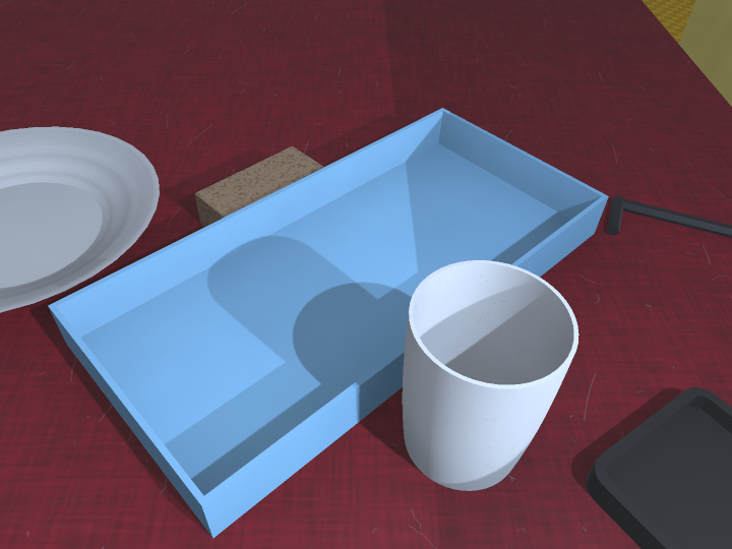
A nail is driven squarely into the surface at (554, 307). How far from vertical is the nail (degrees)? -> 90°
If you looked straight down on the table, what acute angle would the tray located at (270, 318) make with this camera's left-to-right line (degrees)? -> 43°
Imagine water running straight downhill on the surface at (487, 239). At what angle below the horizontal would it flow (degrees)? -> 0°
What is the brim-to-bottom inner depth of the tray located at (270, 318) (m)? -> 0.025 meters
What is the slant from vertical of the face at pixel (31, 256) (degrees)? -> 90°
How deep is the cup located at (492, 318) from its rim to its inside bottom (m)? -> 0.074 meters
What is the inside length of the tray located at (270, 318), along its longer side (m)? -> 0.257 meters
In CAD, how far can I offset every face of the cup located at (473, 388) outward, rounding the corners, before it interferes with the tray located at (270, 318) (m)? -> 0.007 meters
